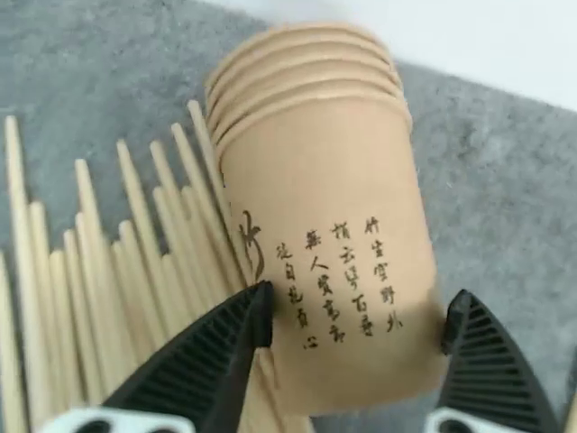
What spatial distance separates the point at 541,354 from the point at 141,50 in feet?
0.80

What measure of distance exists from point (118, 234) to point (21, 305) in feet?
0.15

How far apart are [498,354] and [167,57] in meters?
0.21

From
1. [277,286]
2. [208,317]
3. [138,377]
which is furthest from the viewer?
[277,286]

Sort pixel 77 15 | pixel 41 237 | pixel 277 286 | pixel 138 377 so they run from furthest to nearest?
pixel 77 15 > pixel 41 237 > pixel 277 286 > pixel 138 377

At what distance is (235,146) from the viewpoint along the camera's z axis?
136mm

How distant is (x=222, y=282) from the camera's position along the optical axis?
0.17m

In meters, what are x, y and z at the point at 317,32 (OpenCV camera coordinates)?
(0.006, -0.061, 0.134)

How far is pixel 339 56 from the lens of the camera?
13.2 cm

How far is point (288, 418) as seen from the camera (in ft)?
0.48

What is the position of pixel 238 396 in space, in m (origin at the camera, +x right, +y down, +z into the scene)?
(-0.014, 0.043, 0.097)

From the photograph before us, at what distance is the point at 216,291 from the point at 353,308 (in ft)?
0.22

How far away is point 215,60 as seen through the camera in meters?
0.23

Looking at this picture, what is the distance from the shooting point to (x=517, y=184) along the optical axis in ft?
0.65

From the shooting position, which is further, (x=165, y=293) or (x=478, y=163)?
(x=478, y=163)

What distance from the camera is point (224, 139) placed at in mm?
137

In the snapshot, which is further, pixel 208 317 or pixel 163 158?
pixel 163 158

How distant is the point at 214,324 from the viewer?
4.02 inches

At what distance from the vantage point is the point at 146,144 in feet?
0.66

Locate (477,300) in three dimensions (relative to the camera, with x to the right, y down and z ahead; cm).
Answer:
(5.0, 2.4, 11.5)

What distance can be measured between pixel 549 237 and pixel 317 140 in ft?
0.42

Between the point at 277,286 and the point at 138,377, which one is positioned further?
the point at 277,286
